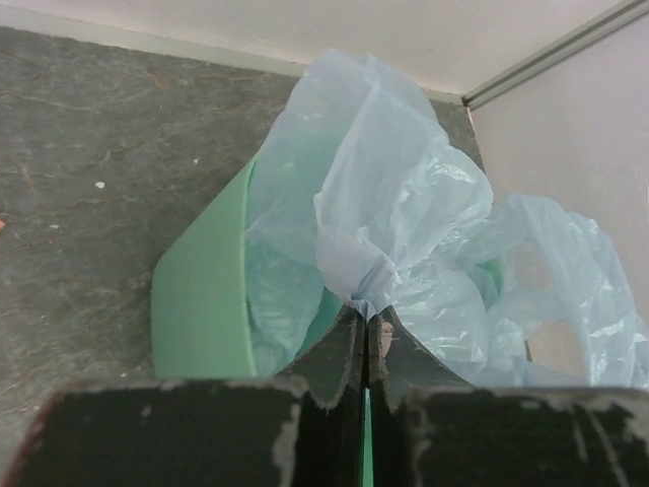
which is nearer, the bin wall seen at column 199, row 295 or the bag seen at column 392, row 203
The bag.

which is nearer, pixel column 35, row 80 or pixel column 225, row 21
Pixel column 35, row 80.

which is nearer, pixel column 102, row 107 or pixel column 209, row 347
Pixel column 209, row 347.

At what distance from the camera does pixel column 15, row 229 appear?
396 mm.

How far does pixel column 41, row 230 lie from the point of view of this shot?
406 mm.

What's the depth of pixel column 40, row 82 in this frame?
431 mm.

